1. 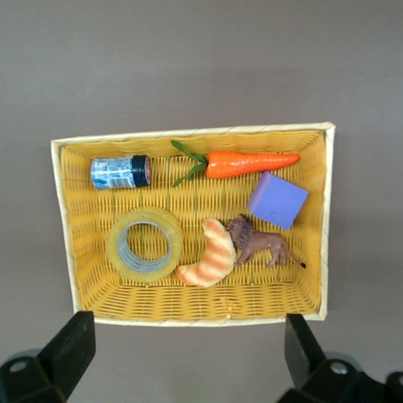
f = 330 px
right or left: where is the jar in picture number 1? left
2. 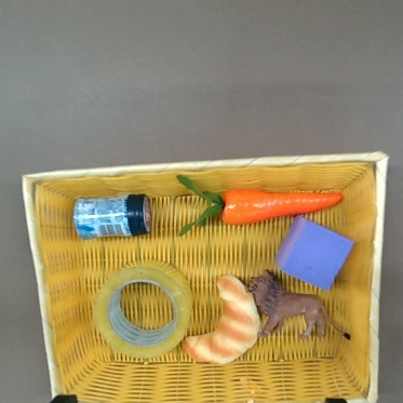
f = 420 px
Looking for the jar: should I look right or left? left
